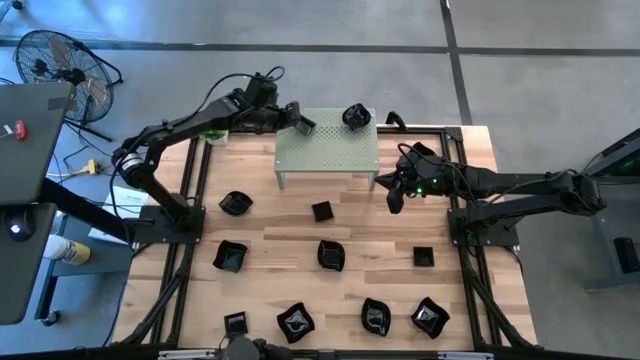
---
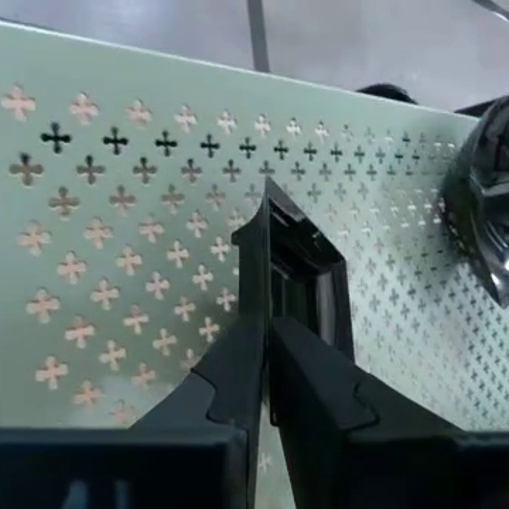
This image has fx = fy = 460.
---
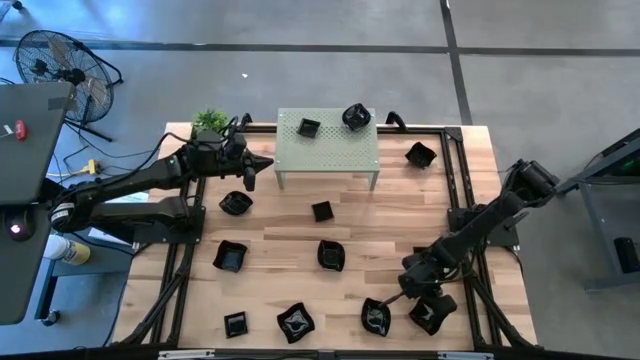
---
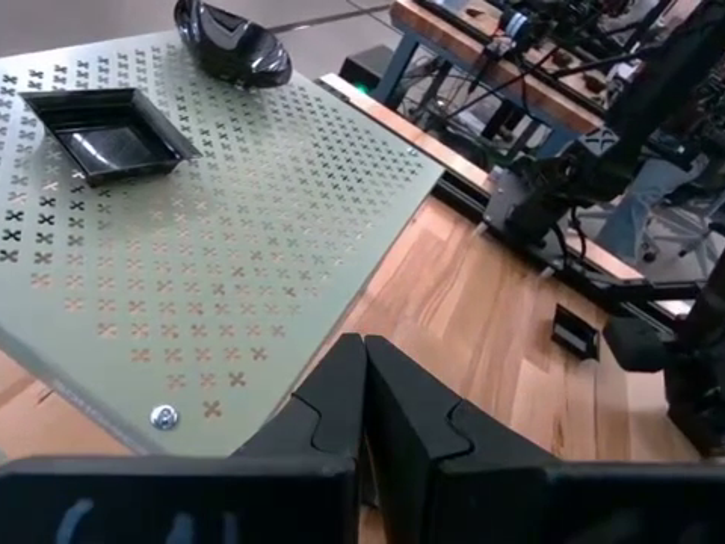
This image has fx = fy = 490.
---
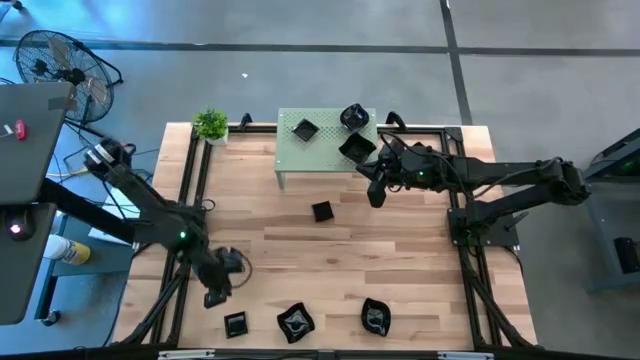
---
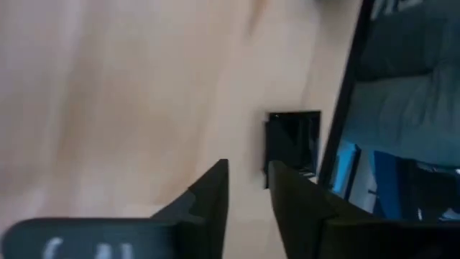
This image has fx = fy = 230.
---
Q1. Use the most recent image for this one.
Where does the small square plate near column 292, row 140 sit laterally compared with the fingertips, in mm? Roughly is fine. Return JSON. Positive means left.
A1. {"left_mm": -44}

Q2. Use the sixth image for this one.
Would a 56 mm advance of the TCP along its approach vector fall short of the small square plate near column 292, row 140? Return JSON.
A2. {"estimate": true}

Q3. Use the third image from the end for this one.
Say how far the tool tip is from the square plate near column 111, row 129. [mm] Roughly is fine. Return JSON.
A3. {"estimate_mm": 203}

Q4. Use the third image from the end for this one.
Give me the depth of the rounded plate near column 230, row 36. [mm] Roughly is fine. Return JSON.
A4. {"estimate_mm": 333}

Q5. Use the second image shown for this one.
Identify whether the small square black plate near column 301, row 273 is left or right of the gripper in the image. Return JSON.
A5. {"estimate": "right"}

